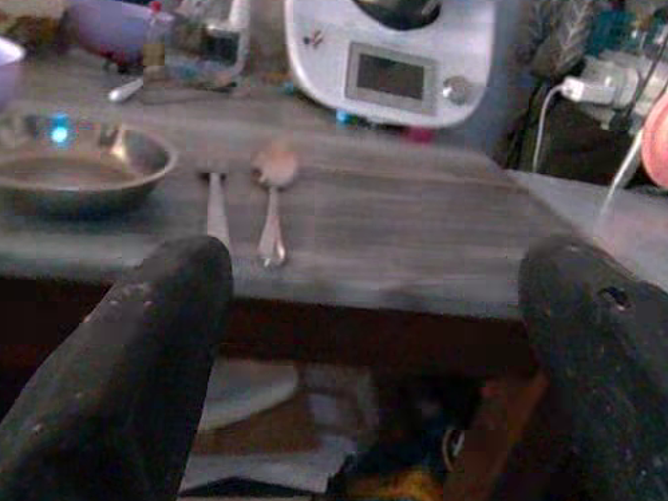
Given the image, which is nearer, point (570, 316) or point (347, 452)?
point (570, 316)

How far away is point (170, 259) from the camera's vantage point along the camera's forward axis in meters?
0.085

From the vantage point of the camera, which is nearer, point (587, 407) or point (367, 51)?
point (587, 407)

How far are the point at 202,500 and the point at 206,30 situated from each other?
0.647 meters

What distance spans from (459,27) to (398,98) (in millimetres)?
155

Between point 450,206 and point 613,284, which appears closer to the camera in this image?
point 613,284

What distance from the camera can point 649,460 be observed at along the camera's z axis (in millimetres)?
63

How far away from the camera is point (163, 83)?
661 mm

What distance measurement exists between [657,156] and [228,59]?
60.9 centimetres

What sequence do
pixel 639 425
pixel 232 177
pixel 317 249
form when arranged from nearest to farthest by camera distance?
pixel 639 425 → pixel 317 249 → pixel 232 177

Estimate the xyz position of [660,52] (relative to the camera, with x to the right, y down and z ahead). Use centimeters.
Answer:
(49.5, -29.9, 80.5)

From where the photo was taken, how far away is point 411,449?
3.009 feet

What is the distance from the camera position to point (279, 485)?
75.8cm

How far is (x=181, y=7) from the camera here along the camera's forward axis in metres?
0.813

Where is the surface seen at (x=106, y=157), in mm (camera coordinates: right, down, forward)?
(-166, -68, 397)

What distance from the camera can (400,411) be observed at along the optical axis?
1009 millimetres

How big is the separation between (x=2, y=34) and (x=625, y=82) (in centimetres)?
80.7

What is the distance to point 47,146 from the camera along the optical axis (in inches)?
15.12

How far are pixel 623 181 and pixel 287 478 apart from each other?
623mm

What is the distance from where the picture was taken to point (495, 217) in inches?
19.48

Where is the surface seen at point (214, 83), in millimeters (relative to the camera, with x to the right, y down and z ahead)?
(-154, -215, 698)

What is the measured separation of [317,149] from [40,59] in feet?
1.191

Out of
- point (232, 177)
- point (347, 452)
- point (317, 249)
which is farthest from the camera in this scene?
point (347, 452)
